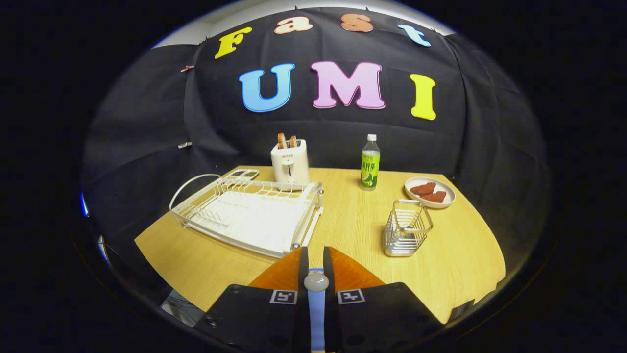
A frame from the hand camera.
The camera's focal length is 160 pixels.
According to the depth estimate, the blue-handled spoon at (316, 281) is 7.7 centimetres from the camera.
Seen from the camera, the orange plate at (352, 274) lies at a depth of 8.9 centimetres.
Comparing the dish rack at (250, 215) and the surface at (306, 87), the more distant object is the surface at (306, 87).
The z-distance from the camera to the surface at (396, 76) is 54.1 centimetres.
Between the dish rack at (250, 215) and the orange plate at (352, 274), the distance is 40.5 centimetres.
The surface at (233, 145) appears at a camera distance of 84.1 centimetres.
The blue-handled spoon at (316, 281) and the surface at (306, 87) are 80.6 centimetres apart.
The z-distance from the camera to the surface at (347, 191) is 54.1 centimetres.
